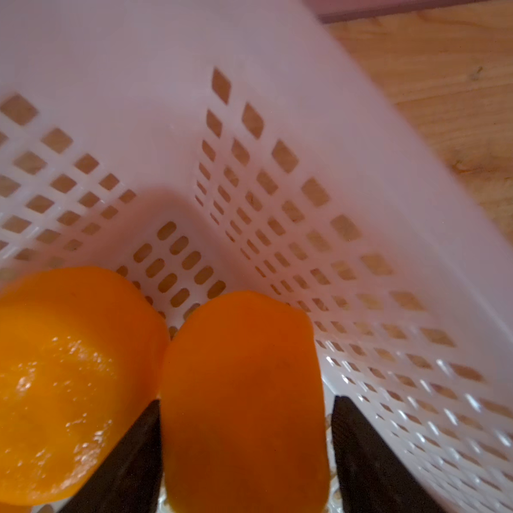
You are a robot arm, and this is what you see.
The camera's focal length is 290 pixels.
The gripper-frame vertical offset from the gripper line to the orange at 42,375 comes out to 1.5 cm up.
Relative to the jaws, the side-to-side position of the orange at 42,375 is 6.6 cm left.
